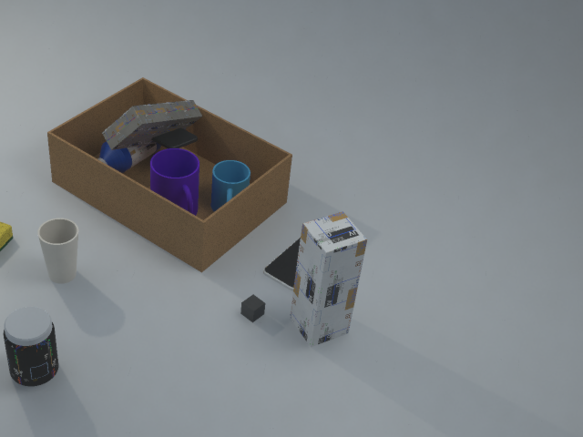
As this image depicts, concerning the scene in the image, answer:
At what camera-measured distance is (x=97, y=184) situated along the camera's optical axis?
1698 mm

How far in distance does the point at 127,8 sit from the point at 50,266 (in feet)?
3.20

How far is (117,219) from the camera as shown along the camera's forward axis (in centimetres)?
172.1

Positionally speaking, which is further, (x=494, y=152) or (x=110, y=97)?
(x=494, y=152)

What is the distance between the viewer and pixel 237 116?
2015 millimetres

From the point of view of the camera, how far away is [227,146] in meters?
1.82

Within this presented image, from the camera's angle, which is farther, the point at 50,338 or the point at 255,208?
the point at 255,208

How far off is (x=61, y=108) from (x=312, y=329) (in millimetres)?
821

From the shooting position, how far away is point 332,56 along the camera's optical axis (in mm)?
2239

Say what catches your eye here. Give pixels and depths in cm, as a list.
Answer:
- block (252,308): 155.0 cm

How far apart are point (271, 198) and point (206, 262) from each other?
19.5 centimetres

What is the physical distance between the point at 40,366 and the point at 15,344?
0.185ft

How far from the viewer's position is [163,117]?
5.623 ft

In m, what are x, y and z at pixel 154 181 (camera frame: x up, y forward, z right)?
(0.068, 1.680, -0.251)

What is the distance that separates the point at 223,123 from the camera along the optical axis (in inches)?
70.70

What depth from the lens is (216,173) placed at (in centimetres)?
174.8

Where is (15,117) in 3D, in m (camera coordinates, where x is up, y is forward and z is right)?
(0.212, 1.934, -0.582)

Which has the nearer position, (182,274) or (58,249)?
(58,249)
